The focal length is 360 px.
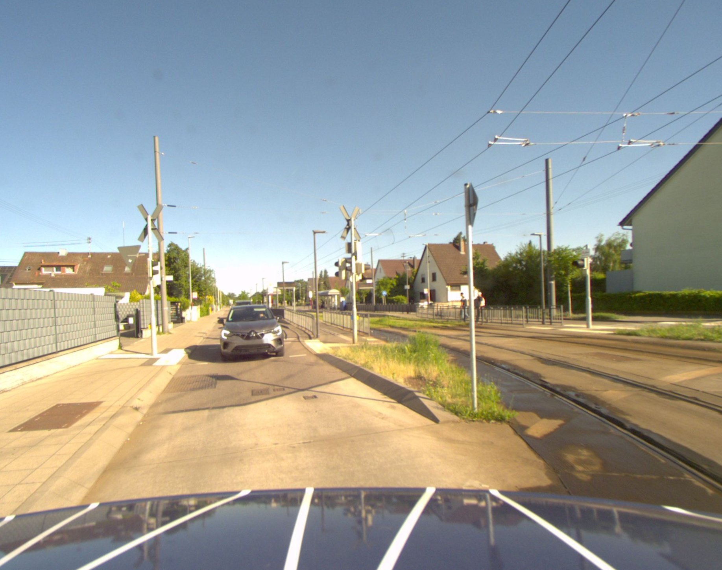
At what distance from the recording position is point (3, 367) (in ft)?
18.0

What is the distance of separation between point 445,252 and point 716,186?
105ft

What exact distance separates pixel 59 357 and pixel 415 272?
61.6m

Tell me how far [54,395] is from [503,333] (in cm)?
1553

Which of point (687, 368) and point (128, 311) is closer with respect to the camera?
point (687, 368)

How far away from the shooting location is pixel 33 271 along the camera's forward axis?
148ft

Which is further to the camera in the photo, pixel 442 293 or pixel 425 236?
pixel 442 293

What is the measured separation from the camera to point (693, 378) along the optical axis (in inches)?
287

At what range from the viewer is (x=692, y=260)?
27.6 metres

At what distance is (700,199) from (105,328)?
115 ft

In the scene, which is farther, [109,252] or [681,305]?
[109,252]

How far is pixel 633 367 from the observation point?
8.22m

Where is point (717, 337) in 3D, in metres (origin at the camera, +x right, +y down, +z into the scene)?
(9.58, 1.52, 11.32)

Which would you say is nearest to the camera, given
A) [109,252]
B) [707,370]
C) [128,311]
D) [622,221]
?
[707,370]

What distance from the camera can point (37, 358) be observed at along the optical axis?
6564mm

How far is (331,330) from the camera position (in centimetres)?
1975

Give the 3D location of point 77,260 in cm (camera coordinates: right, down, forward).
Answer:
(-4321, -383, 4892)

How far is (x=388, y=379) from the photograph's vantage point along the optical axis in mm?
6900

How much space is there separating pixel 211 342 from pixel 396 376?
473 inches

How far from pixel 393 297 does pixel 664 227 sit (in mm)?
33263

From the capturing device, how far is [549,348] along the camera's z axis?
37.3 ft

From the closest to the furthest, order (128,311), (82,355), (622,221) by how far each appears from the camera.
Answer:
(82,355)
(128,311)
(622,221)

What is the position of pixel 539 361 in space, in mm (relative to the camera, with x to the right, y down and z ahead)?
(4202, 1882, 9327)
